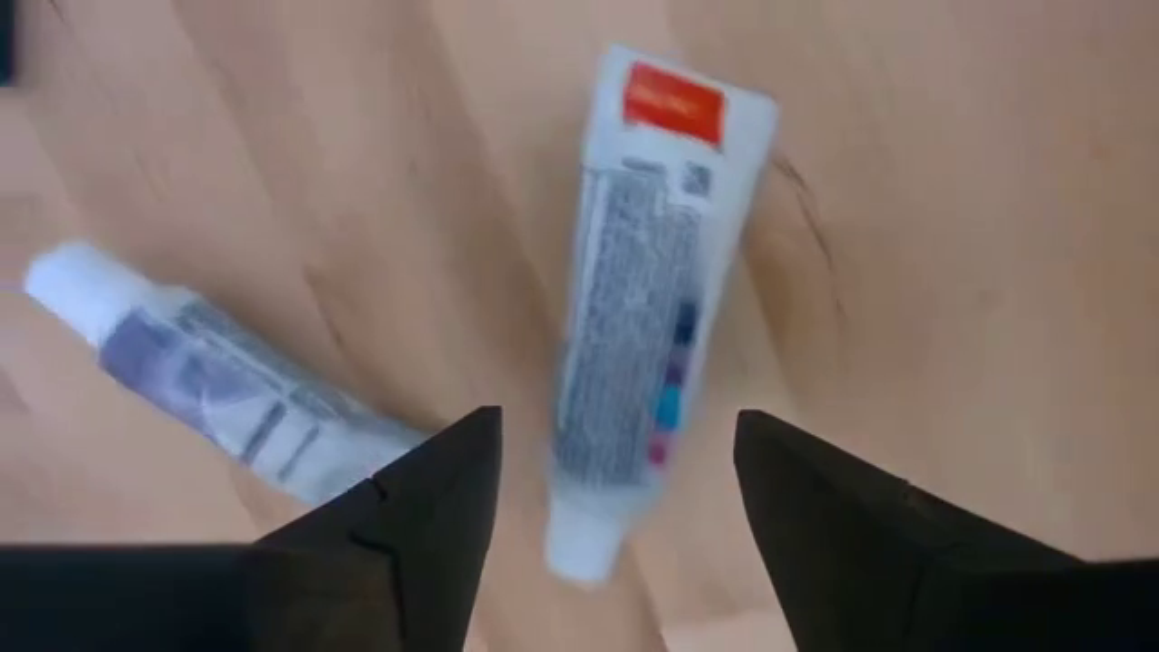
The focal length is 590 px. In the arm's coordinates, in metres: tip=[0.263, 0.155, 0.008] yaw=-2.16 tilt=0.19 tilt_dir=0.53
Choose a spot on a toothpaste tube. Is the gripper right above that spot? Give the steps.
Toothpaste tube: at (634, 299)
Going straight down, the gripper lands at: (632, 428)
Offset right in the image ≈ 0.000 m
Offset up in the image ≈ 0.024 m
Image right, in the arm's axes = (cos(yaw), sin(yaw)) = (cos(-2.16), sin(-2.16)) = (-0.556, -0.831)
Image up, in the arm's axes = (-sin(yaw), cos(yaw)) = (0.831, -0.556)
Move = offset right · image right + offset up · image up = 0.000 · (-0.556, -0.831) + 0.024 · (0.831, -0.556) = (0.020, -0.013) m
Target = tip + move = (0.263, 0.155) + (0.020, -0.013) = (0.283, 0.142) m
Length of the move = √(0.020² + (-0.013)²) = 0.024 m
Lined up (within 0.02 m)? 0.024 ≥ 0.02, so no
